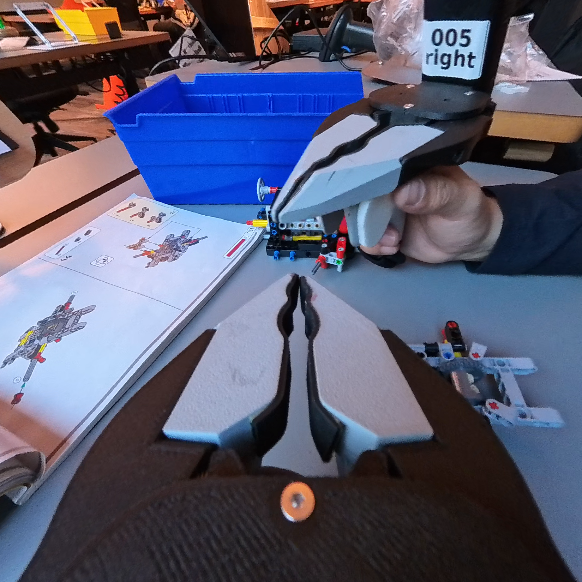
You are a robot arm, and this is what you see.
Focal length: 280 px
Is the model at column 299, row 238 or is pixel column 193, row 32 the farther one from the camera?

Pixel column 193, row 32.

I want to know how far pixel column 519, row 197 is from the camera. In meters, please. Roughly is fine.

0.22 m.

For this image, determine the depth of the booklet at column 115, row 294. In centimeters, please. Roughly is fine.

25 cm.

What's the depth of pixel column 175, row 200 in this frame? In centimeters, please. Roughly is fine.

37 cm.

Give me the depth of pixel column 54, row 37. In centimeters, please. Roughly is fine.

152 cm.

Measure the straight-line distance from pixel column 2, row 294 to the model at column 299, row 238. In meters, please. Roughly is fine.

0.27 m.

